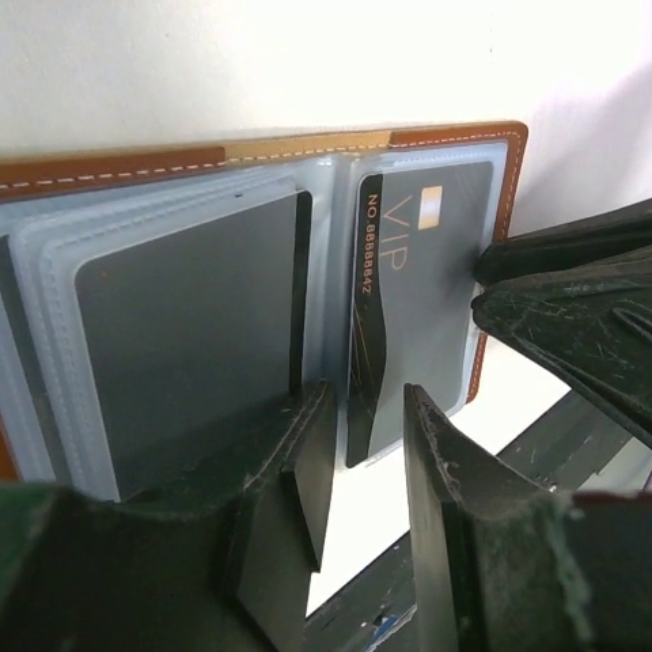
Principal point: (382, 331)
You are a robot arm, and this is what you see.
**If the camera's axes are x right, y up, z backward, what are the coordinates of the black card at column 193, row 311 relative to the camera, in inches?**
(-1.5, 0.2, -4.2)

